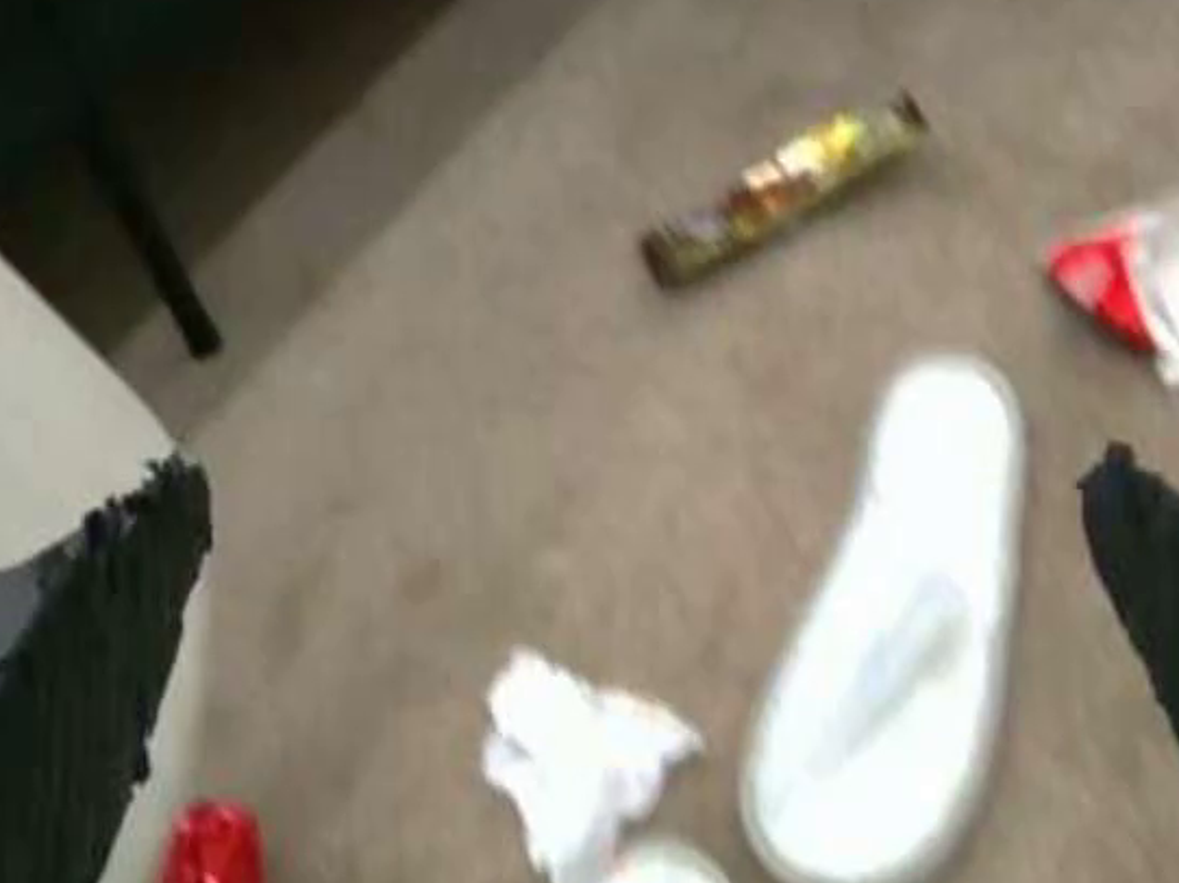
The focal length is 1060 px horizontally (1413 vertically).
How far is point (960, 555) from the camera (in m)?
0.533
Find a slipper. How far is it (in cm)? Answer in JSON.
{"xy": [877, 727], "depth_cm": 49.6}
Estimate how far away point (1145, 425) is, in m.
0.570
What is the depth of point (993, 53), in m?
0.781
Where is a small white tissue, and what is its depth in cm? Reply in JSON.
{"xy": [579, 753], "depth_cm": 55.7}
